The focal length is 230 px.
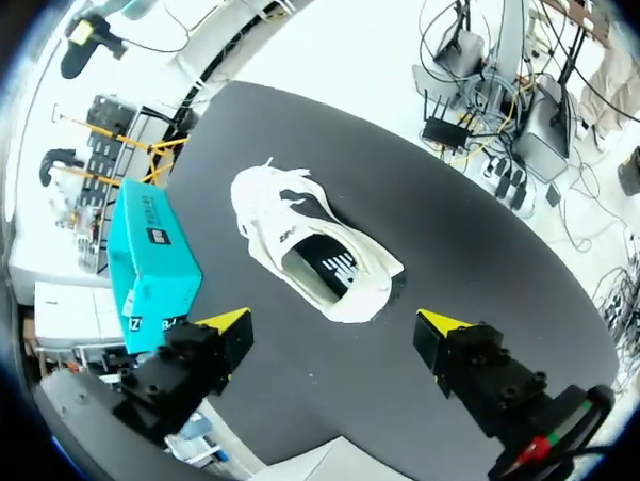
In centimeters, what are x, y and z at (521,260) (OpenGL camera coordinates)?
(24.1, -2.7, -18.8)

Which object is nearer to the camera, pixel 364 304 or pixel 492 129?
pixel 364 304

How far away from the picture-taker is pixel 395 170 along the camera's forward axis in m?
0.273

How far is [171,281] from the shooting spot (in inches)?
14.34

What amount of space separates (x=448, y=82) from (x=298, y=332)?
956 millimetres

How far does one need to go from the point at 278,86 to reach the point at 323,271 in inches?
69.77

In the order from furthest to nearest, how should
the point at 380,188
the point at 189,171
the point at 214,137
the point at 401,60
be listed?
the point at 401,60 → the point at 189,171 → the point at 214,137 → the point at 380,188

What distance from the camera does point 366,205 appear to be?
28.7cm

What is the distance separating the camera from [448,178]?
0.240 meters

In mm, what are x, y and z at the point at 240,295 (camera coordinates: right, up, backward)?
(-143, -99, -375)

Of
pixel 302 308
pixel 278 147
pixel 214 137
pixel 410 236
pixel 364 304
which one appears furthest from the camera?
pixel 214 137

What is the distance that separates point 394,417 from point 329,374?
11.9cm

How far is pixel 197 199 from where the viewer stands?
0.473m

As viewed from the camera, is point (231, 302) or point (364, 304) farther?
point (231, 302)

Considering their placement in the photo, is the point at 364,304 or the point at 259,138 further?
the point at 259,138

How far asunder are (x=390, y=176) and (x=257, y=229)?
0.590 ft

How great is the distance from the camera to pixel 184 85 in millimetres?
1967

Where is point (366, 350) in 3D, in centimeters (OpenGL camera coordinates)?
(6.0, -14.5, -26.7)

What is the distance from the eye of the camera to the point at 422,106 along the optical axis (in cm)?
86.3

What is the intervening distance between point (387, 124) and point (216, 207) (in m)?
0.999

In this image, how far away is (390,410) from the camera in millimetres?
238

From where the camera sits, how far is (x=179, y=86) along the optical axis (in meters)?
1.919

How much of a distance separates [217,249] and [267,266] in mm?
246
